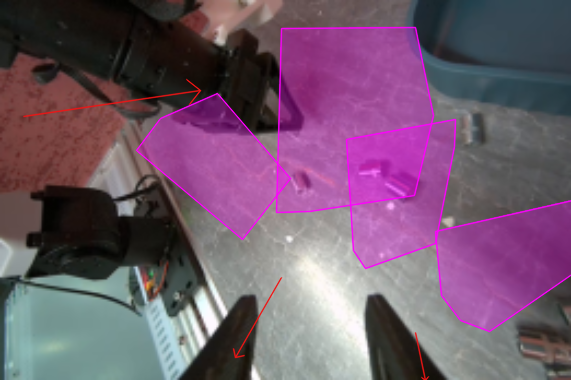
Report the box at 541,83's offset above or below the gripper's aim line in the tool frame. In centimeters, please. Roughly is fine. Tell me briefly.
Moving 7 centimeters up aligns it.
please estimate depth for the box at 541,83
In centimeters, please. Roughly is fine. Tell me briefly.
15 centimeters, roughly.
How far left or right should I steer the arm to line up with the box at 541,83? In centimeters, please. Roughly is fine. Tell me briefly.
Best guess: 14 centimeters to the right.
